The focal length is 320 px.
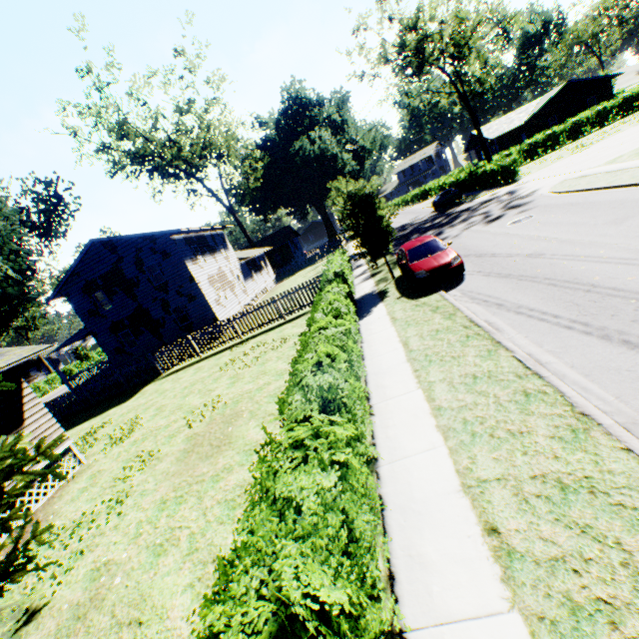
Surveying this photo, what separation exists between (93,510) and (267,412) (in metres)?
5.11

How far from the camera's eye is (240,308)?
94.9 ft

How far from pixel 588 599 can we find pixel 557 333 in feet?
16.3

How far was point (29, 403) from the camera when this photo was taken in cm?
1134

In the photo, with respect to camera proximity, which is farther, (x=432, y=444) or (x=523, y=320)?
(x=523, y=320)

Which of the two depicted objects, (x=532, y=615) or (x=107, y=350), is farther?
(x=107, y=350)

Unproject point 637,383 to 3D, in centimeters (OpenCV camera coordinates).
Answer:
(463, 94, 465)

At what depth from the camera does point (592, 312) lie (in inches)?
261

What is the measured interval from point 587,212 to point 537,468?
12.9 metres

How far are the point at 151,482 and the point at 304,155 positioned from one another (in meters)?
53.7

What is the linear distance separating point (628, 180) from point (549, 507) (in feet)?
53.9

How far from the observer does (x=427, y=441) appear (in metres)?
5.30

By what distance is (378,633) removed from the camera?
3.15 meters

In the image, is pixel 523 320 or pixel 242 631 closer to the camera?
pixel 242 631

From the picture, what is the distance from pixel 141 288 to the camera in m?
24.0

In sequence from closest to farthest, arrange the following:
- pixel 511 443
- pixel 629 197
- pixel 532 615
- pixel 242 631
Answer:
pixel 242 631 < pixel 532 615 < pixel 511 443 < pixel 629 197

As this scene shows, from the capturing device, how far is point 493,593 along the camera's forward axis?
3137 millimetres

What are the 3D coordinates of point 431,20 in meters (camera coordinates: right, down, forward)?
(11.10, -29.56, 31.58)

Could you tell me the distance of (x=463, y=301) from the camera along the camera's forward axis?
1013cm

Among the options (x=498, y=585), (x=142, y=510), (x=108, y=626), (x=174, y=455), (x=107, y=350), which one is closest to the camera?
(x=498, y=585)

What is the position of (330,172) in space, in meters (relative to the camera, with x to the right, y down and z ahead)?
(1.90, -24.40, 52.94)

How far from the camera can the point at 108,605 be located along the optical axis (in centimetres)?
534

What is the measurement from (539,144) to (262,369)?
4514 cm
